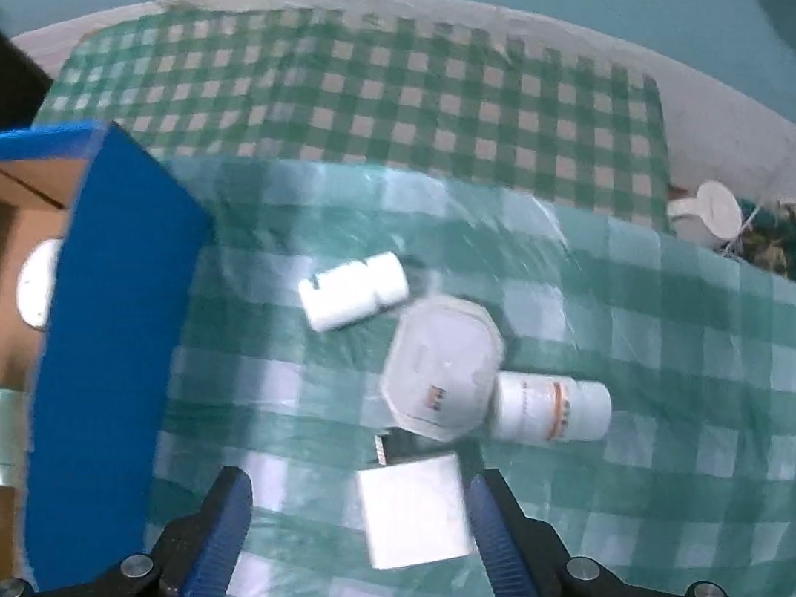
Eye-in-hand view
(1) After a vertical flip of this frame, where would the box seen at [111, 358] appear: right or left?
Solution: left
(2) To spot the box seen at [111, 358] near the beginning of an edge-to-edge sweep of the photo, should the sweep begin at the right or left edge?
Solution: left
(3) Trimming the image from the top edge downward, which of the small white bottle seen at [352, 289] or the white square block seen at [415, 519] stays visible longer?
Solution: the white square block
